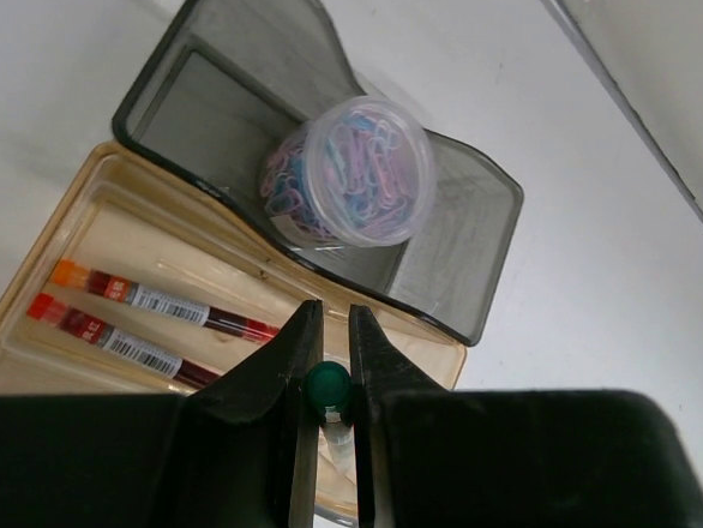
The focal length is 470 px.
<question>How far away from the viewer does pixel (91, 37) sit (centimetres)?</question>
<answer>About 17.9 cm.</answer>
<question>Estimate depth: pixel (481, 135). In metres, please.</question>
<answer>Depth: 0.292 m.</answer>
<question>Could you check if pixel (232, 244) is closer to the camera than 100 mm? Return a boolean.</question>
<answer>False</answer>
